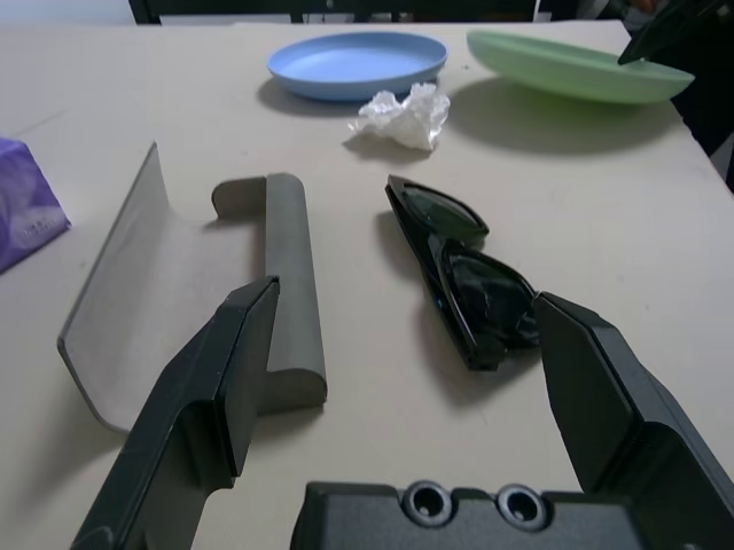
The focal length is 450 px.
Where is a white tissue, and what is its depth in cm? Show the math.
Position in the image: (414, 120)
Edges: (368, 103), (443, 121)
Span in pixels = √((443 - 368)² + (121 - 103)²) = 77 px
Real span ≈ 6.2 cm
Depth = focal length · real span / span in pixels = 450 · 6.2 / 77 = 36.2 cm
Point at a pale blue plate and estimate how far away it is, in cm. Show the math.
Position in the image: (337, 68)
Edges: (267, 66), (442, 66)
Span in pixels = 442 - 267 = 175 px
Real span ≈ 18.4 cm
Depth = focal length · real span / span in pixels = 450 · 18.4 / 175 = 47.3 cm
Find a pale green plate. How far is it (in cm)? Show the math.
Position in the image: (556, 68)
Edges: (471, 50), (679, 92)
Span in pixels = √((679 - 471)² + (92 - 50)²) = 212 px
Real span ≈ 17.4 cm
Depth = focal length · real span / span in pixels = 450 · 17.4 / 212 = 36.9 cm
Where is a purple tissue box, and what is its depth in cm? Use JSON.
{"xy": [31, 214], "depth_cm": 27.0}
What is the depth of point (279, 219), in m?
0.245
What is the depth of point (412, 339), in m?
0.215
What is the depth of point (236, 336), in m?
0.094
